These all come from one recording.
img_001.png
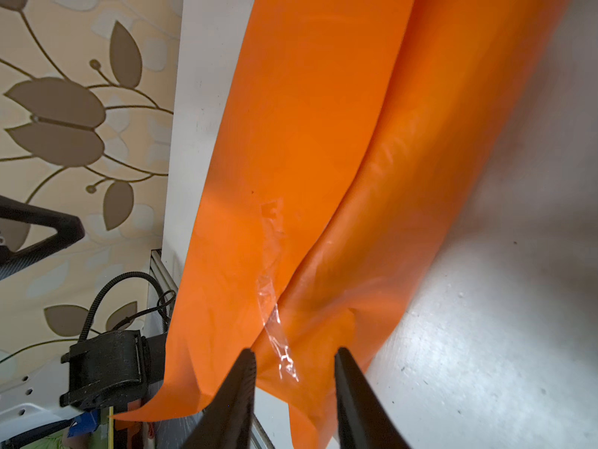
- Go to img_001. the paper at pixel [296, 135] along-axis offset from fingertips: 2.3 inches.
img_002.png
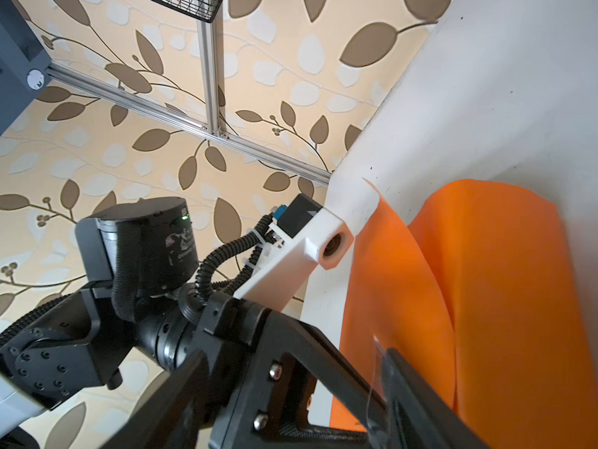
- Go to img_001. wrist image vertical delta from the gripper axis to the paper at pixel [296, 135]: 2.6 inches up.
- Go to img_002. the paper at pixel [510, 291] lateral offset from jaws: 4.1 inches to the right.
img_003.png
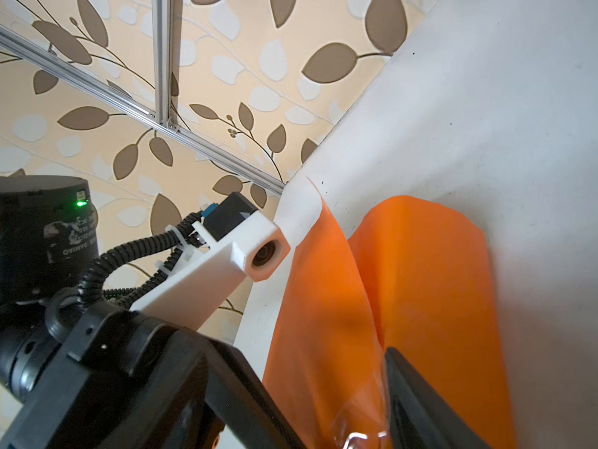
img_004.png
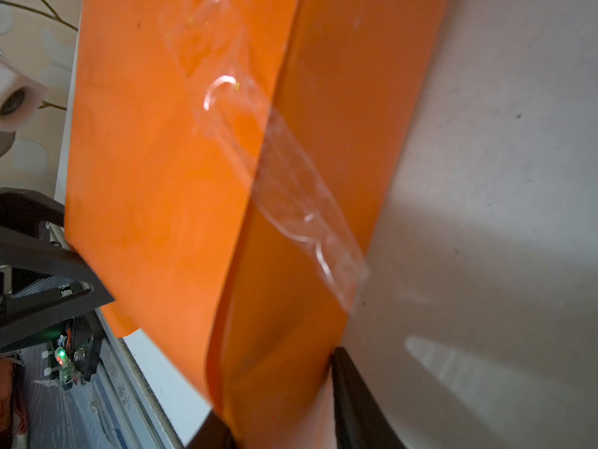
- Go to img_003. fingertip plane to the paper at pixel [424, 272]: 1.5 inches.
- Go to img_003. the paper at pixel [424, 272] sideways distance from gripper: 2.6 inches to the right.
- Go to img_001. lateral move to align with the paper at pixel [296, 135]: 0.1 inches to the right.
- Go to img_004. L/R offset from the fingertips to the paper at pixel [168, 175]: 1.4 inches to the left.
